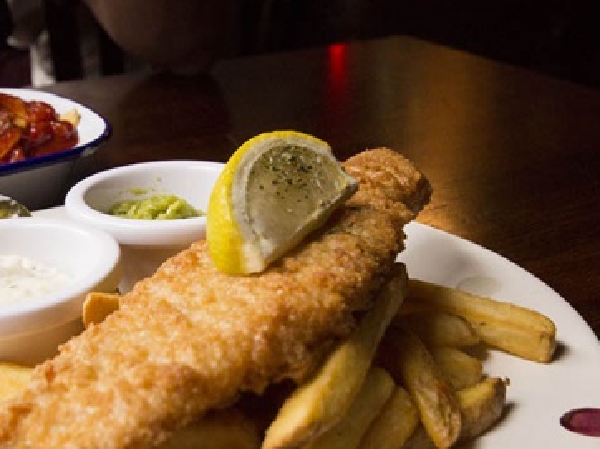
Prompt: Given the battered fish fillet at (128, 388) and the lemon wedge at (272, 199), return the one closer to the camera.
Response: The battered fish fillet.

Prompt: Given the white ceramic ramekin at (9, 320) and the point at (25, 120), return the one closer to the camera.
Response: The white ceramic ramekin at (9, 320).

Prompt: Given the point at (566, 252) and the point at (481, 418), return the one closer to the camera.
Response: The point at (481, 418).

Prompt: What's the distance from my viewpoint to the point at (246, 304)?
Response: 442 millimeters.

